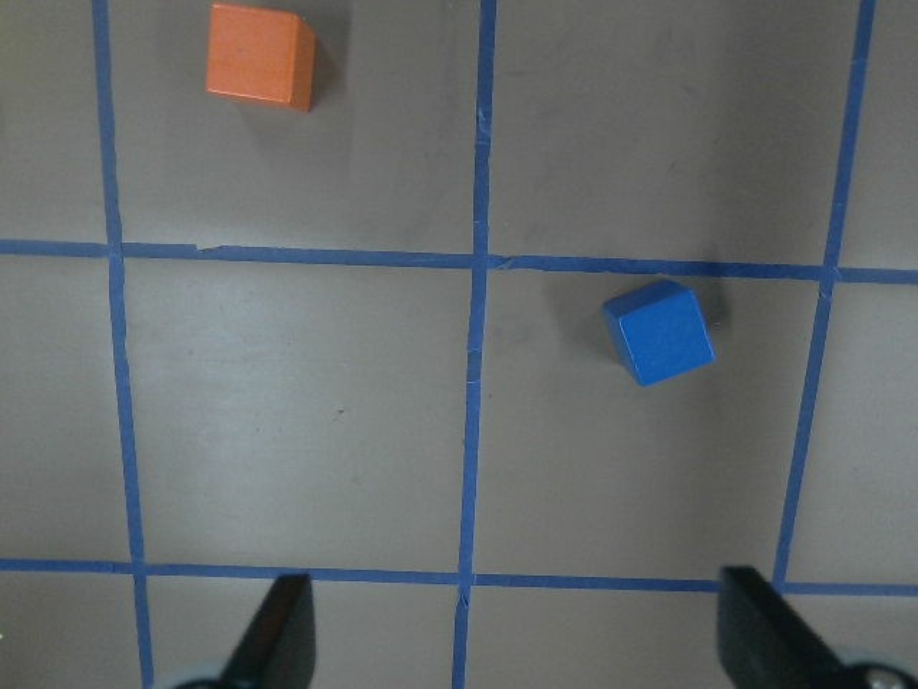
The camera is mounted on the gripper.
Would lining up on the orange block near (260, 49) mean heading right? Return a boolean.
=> False
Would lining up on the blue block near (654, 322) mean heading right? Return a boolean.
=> True
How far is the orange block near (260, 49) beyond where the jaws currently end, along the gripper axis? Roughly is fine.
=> 237 millimeters
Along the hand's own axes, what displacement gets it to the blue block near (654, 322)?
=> Right: 105 millimeters, up: 43 millimeters, forward: 255 millimeters
